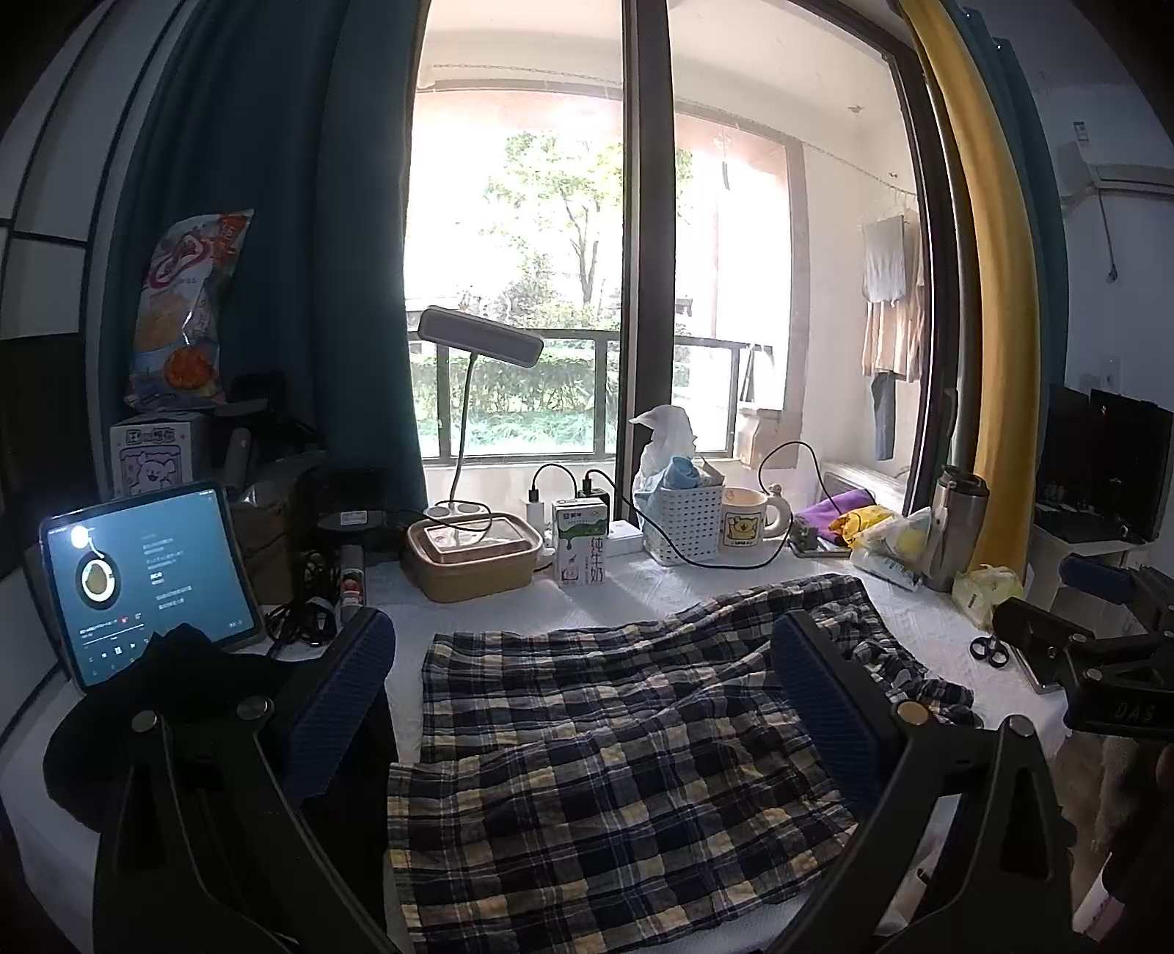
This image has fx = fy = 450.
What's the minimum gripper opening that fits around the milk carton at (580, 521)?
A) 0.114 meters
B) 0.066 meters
B)

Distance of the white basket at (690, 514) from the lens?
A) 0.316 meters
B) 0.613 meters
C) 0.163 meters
B)

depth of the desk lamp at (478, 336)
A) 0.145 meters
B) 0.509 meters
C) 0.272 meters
B)

